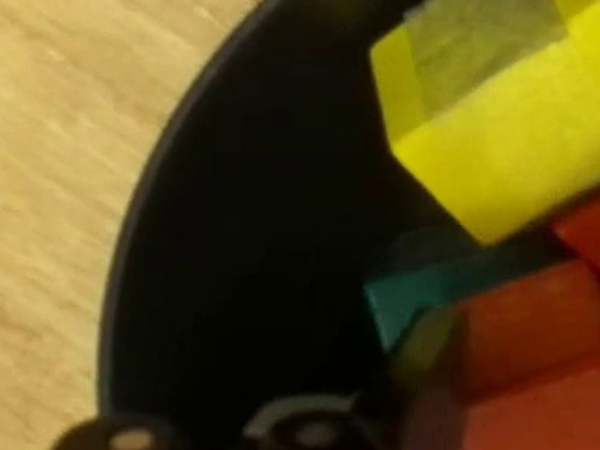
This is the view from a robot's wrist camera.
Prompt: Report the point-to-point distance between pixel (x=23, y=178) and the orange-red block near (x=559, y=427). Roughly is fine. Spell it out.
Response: Five inches

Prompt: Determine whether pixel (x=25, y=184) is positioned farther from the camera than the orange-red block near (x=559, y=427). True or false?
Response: True

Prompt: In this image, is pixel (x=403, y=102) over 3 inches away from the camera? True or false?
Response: True

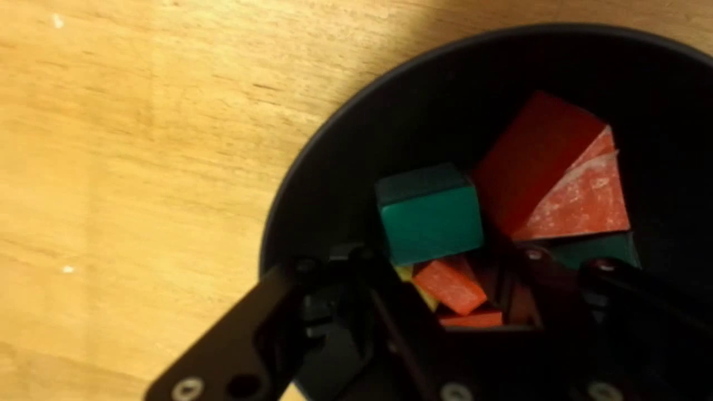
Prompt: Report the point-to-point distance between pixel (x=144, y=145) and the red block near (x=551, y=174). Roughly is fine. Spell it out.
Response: Seven inches

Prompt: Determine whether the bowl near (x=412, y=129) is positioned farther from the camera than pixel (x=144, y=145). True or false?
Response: False

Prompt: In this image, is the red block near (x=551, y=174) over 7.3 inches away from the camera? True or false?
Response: False

